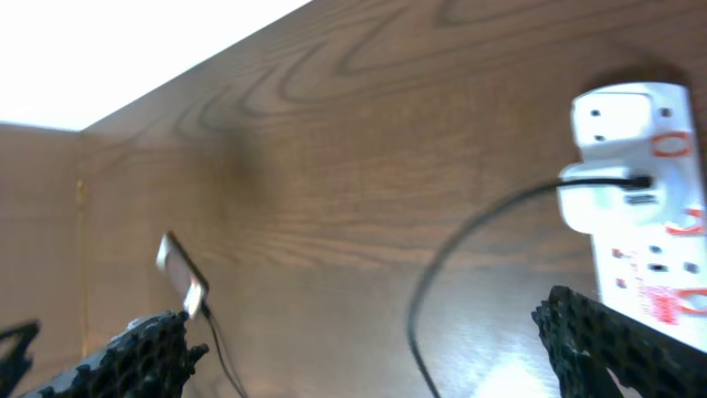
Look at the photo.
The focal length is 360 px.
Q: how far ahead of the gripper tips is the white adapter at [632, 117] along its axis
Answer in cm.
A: 18.5
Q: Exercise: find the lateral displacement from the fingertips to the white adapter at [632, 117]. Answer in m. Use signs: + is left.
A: -0.201
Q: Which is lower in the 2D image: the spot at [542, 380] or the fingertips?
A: the spot at [542, 380]
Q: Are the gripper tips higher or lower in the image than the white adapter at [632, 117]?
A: lower
